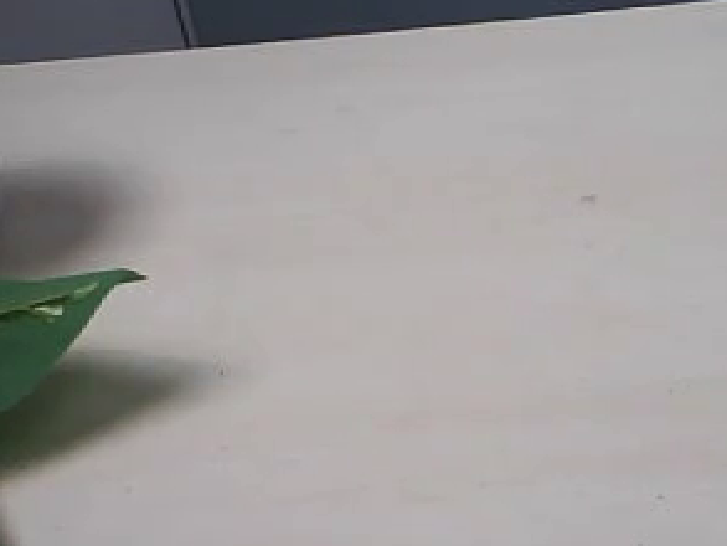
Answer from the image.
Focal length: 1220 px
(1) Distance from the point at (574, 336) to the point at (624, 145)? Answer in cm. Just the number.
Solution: 15.0
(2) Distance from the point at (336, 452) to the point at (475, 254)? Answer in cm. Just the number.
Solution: 12.9
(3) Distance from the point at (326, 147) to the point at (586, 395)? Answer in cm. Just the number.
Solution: 24.1
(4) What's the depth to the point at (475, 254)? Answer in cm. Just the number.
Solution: 51.1
